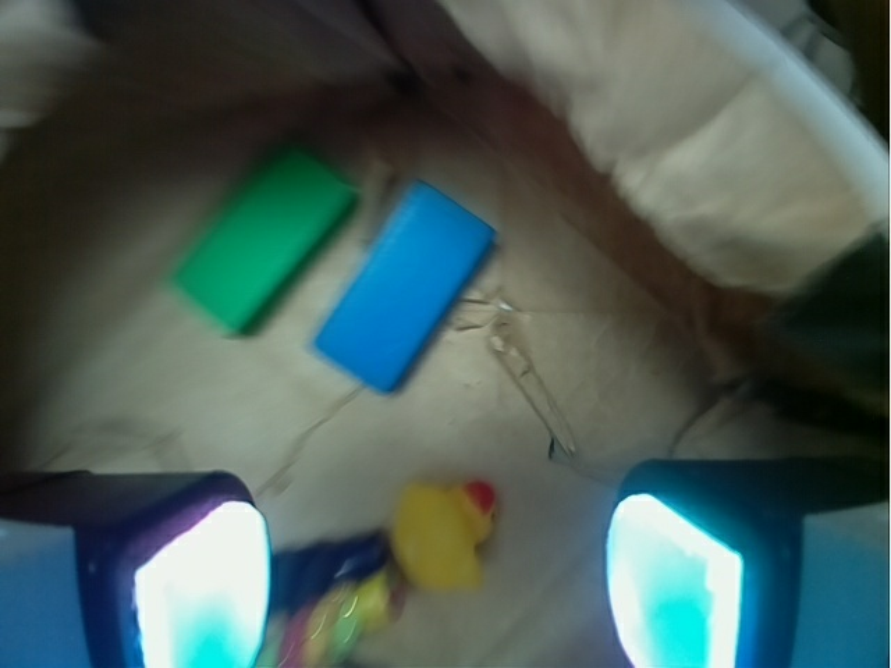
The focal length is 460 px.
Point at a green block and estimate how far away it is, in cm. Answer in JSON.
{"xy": [265, 235], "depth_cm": 14.4}
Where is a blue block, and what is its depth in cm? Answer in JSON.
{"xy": [405, 285], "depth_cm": 13.8}
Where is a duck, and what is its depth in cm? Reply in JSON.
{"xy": [440, 532], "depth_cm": 13.5}
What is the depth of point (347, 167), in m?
0.154
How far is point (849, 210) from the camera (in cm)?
5.1
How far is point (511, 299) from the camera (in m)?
0.153
